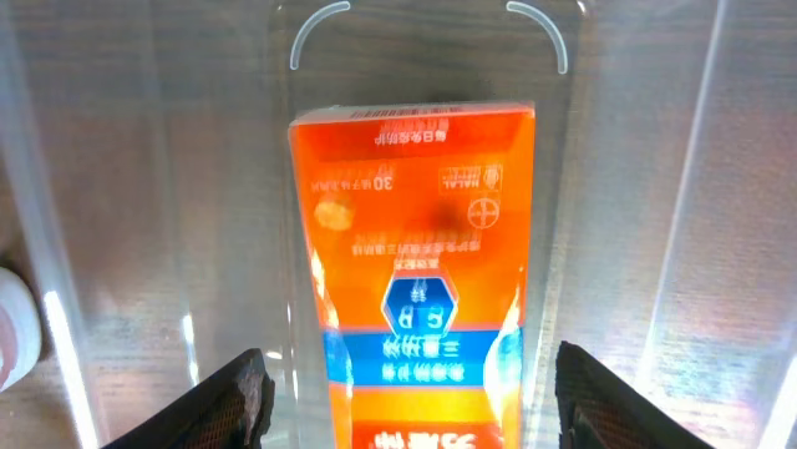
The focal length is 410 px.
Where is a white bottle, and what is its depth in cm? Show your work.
Pixel: (20, 329)
Opposite edges: (20, 280), (20, 377)
Apparent size = 377 - 280 = 97 px
Physical size ≈ 4.7 cm
Depth = focal length · physical size / apparent size = 410 · 4.7 / 97 = 19.9 cm
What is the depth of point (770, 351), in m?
0.17
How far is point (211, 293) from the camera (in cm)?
18.8
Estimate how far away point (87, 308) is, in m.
0.20
